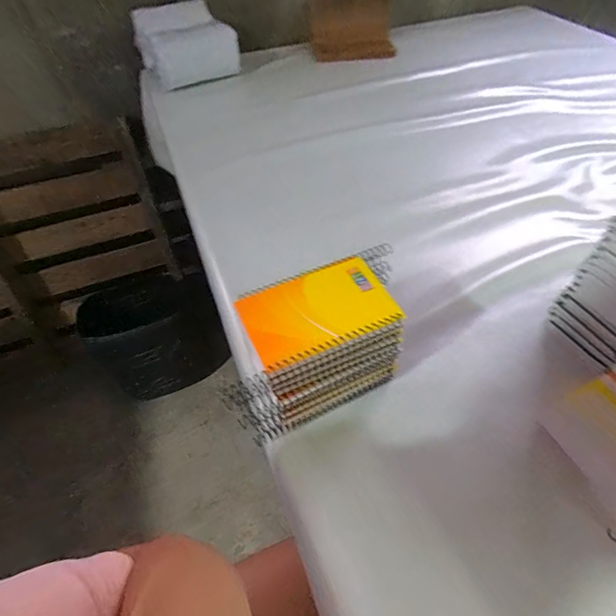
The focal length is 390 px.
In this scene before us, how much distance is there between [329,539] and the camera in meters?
0.369

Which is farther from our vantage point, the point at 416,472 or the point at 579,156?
the point at 579,156

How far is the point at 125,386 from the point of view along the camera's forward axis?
3.769ft

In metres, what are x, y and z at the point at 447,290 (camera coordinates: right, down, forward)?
(0.186, -0.024, 0.519)

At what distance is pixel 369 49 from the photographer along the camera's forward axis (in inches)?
40.40

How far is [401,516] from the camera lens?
1.214 feet

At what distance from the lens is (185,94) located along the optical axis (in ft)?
2.879

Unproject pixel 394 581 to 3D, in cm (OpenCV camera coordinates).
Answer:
(7.8, 24.7, 35.0)

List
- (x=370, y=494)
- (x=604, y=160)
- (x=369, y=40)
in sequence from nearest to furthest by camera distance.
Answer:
(x=370, y=494), (x=604, y=160), (x=369, y=40)

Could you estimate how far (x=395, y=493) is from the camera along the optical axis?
0.376 meters

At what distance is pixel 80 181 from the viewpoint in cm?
102.7

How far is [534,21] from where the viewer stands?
3.574 ft

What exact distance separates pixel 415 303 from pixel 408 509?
244 millimetres

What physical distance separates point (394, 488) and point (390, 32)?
112.1 centimetres

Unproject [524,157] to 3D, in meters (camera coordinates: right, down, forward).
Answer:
(0.400, -0.278, 0.718)

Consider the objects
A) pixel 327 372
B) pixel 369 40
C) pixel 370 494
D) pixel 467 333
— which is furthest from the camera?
pixel 369 40

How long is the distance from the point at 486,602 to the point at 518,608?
2.4cm

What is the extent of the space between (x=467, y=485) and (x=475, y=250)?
1.087 ft

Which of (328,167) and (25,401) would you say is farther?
(25,401)

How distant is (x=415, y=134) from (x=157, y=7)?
0.607 metres

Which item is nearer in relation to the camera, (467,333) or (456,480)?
(456,480)

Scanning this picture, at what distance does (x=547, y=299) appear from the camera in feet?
1.650

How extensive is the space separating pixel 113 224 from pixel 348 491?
1.099m
